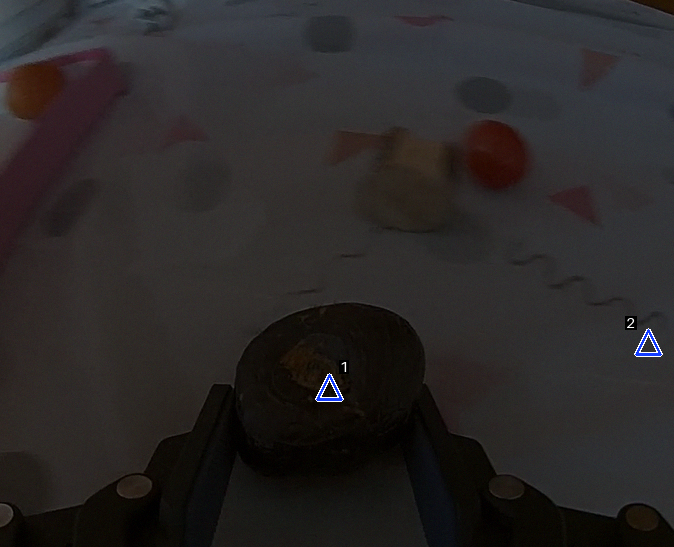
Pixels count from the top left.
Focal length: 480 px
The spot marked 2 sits 142 millimetres from the camera.
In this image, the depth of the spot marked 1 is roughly 104 millimetres.
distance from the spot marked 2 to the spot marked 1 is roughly 119 millimetres
